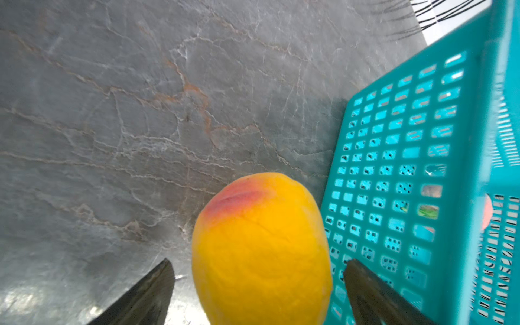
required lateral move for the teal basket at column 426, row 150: right
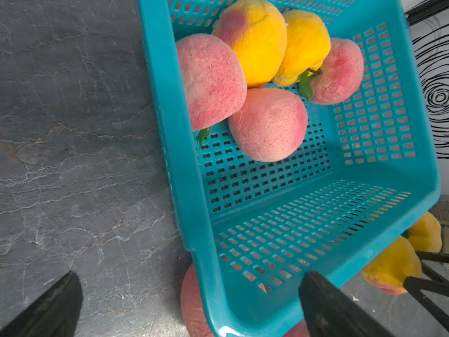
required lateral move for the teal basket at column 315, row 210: right
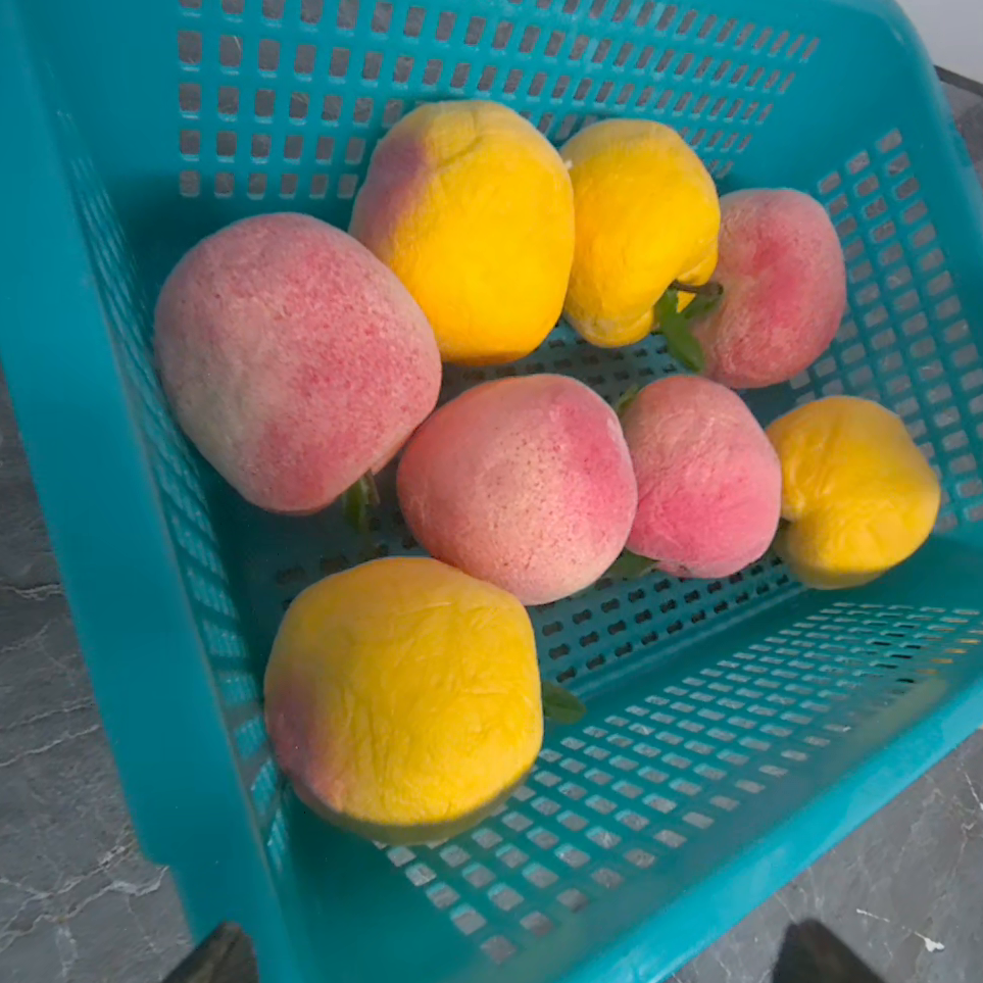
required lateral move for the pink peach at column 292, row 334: left
